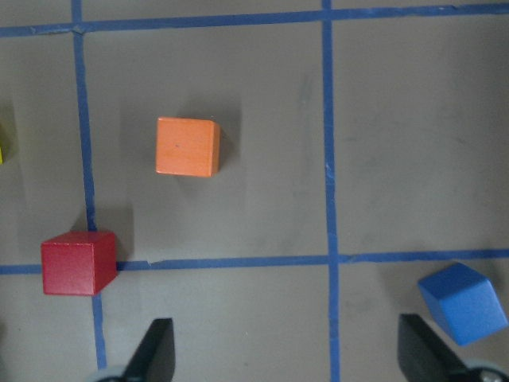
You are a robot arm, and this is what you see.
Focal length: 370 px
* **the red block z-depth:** 13.0 in
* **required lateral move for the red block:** Left
